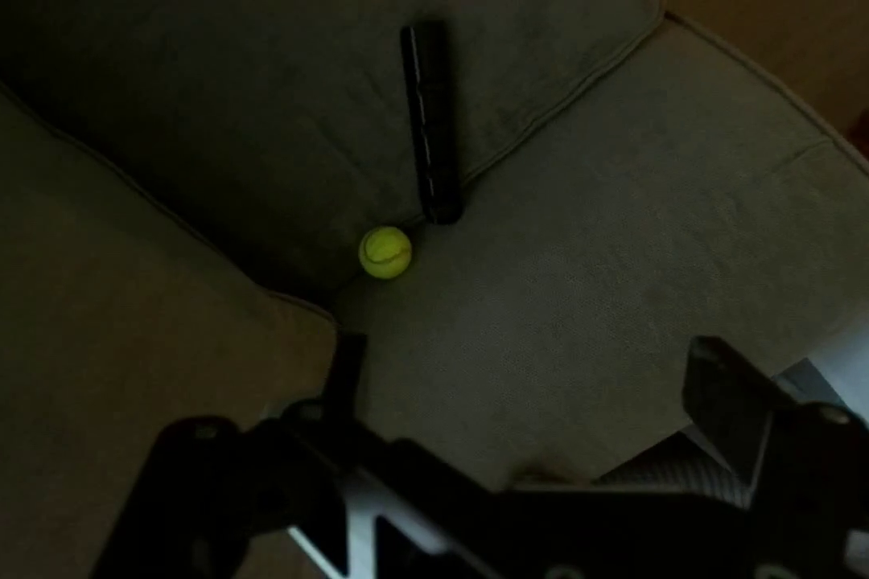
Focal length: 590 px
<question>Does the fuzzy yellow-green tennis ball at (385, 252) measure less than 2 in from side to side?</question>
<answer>No</answer>
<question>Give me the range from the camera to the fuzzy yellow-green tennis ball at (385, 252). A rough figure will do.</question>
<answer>27 in</answer>
